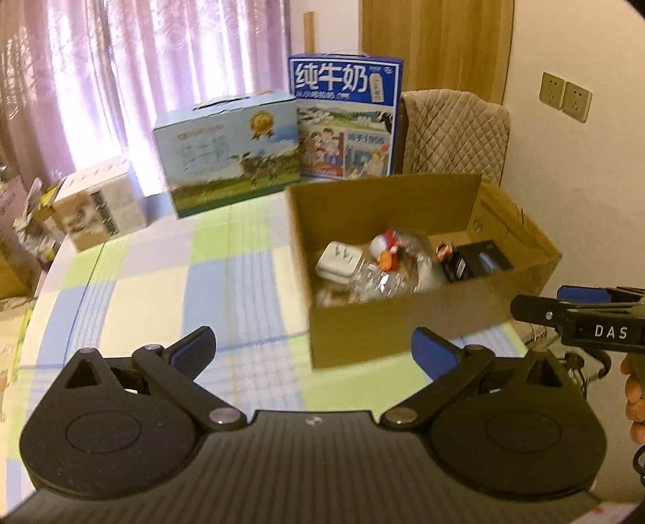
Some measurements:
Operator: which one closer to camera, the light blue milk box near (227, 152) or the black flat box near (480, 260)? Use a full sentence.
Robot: Out of the light blue milk box near (227, 152) and the black flat box near (480, 260), closest to the camera is the black flat box.
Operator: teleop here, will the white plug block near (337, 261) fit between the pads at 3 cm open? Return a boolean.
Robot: false
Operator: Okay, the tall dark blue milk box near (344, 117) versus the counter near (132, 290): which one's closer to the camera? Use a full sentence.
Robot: Between the counter near (132, 290) and the tall dark blue milk box near (344, 117), the nearer to the camera turns out to be the counter.
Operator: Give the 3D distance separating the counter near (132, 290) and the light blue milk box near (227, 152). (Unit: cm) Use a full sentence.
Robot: The counter near (132, 290) and the light blue milk box near (227, 152) sit about 30.1 cm from each other.
